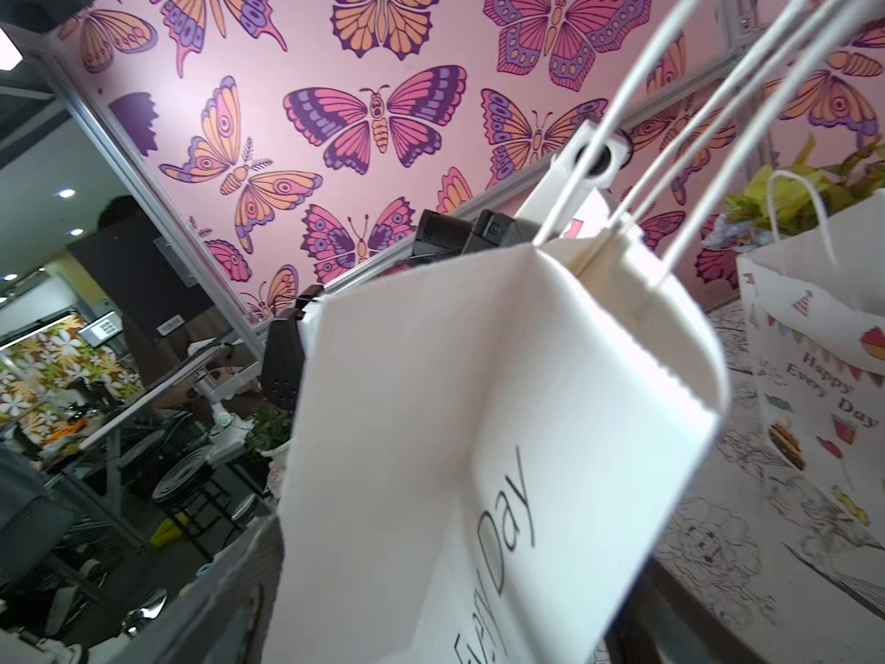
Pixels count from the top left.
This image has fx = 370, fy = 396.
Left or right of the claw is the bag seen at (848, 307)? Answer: right
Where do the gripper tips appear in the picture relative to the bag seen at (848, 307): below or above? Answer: below
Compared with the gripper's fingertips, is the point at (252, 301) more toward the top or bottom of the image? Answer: top
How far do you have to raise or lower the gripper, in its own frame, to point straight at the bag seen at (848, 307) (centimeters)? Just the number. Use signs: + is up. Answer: -3.0
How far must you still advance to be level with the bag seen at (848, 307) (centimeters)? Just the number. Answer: 20.4
